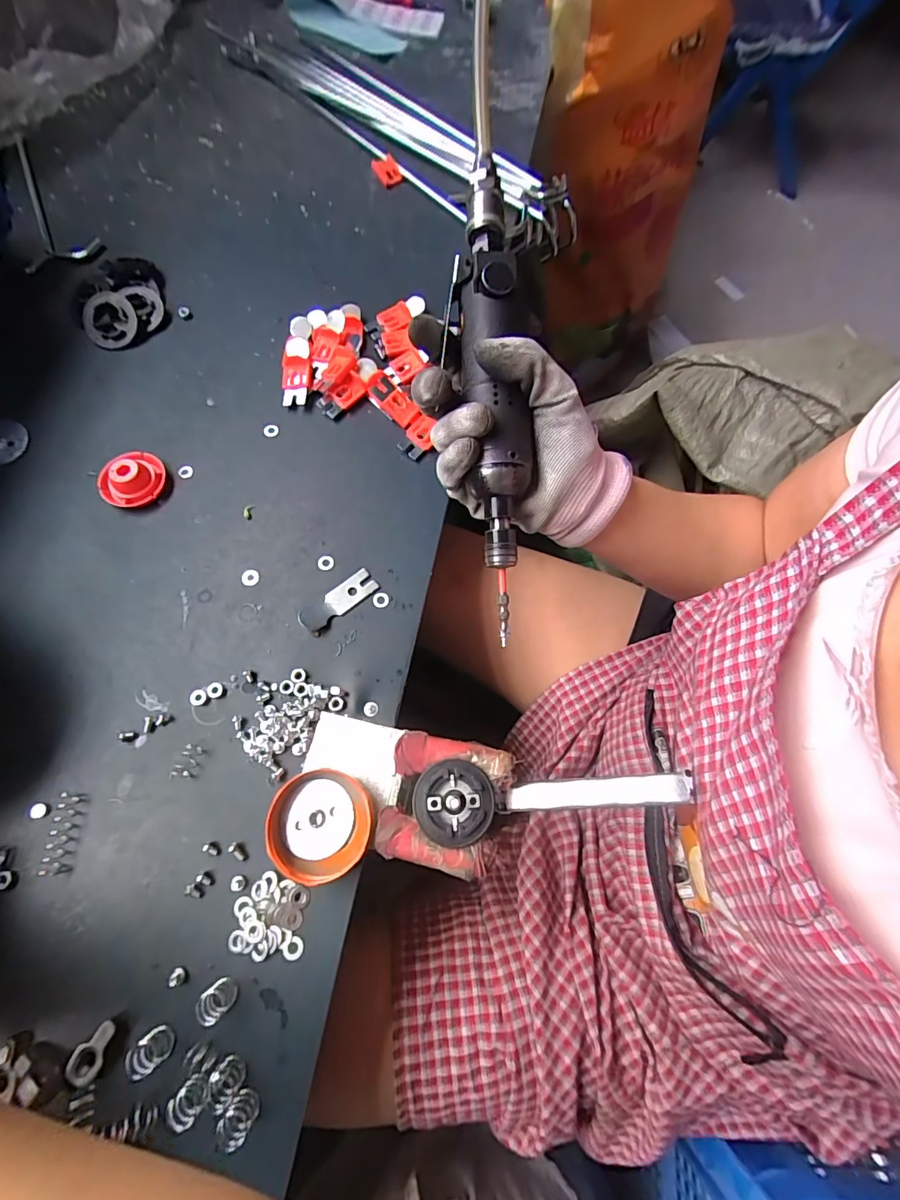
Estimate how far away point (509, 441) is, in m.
0.259
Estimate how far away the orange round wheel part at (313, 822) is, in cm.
30.2
